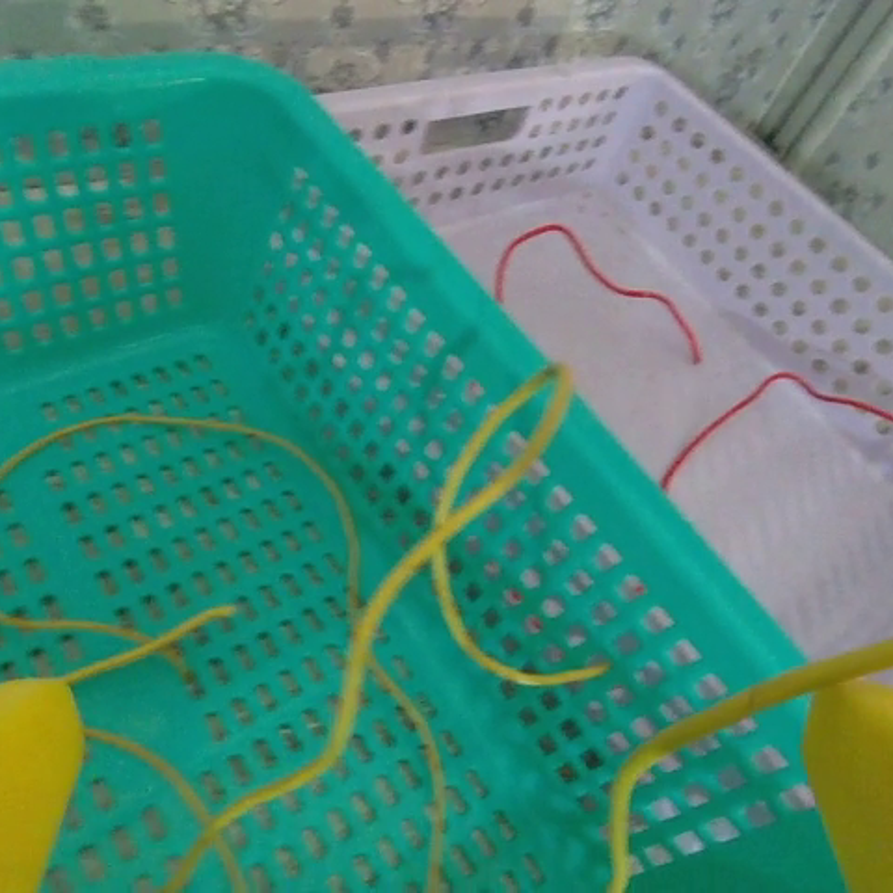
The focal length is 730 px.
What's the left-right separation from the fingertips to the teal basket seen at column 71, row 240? Should be 0.132 m left.
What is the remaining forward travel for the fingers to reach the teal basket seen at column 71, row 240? Approximately 0.197 m.
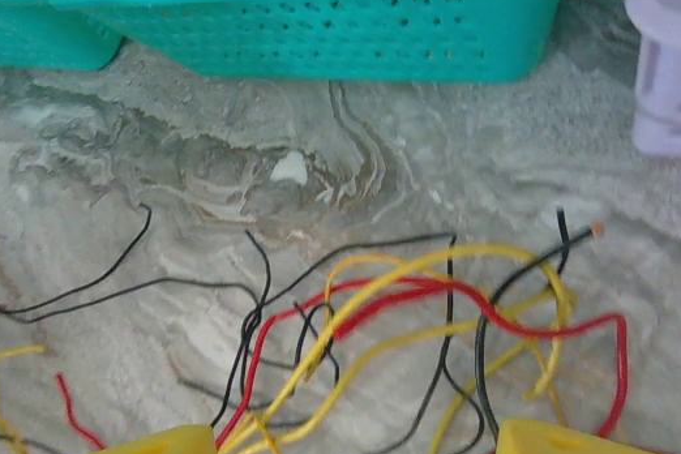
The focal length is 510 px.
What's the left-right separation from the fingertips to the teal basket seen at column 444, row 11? Should be 0.030 m right.
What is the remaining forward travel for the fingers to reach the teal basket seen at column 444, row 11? Approximately 0.118 m.
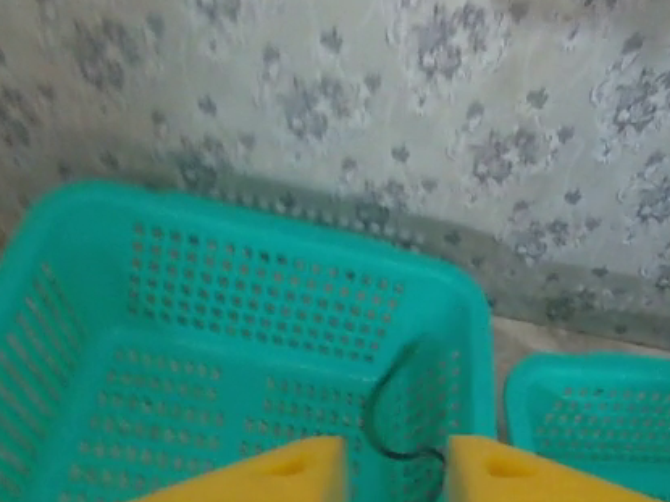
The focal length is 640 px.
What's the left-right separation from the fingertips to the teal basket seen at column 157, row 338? Should be 0.154 m left.
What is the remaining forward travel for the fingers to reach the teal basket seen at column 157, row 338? Approximately 0.274 m.
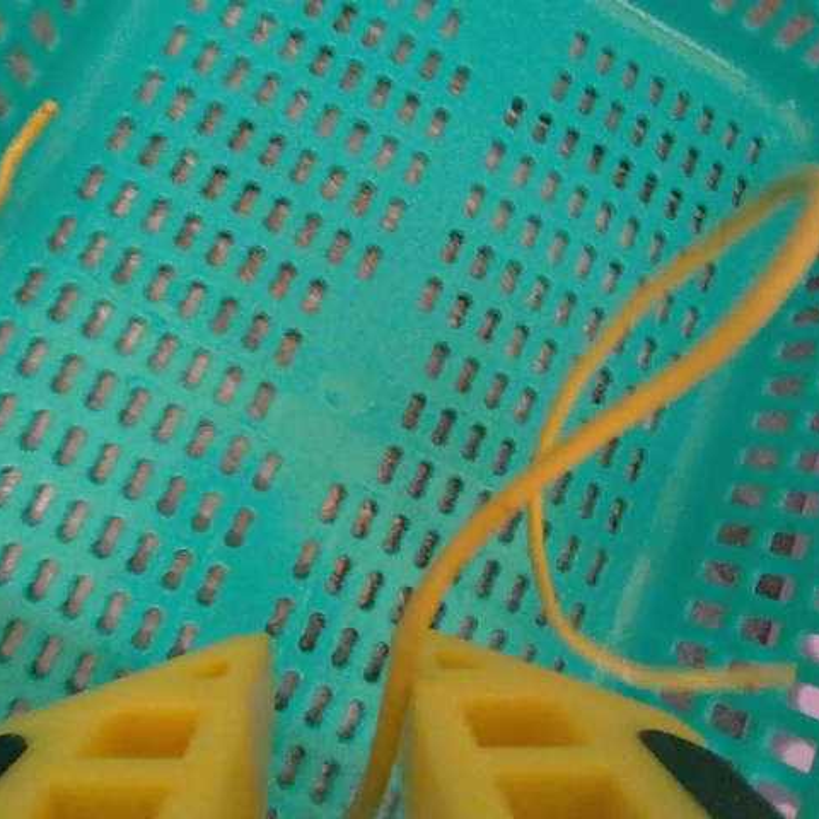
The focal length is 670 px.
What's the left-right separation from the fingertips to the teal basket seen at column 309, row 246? Should be 0.005 m left.
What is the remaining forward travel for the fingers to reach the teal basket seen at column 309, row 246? Approximately 0.104 m.
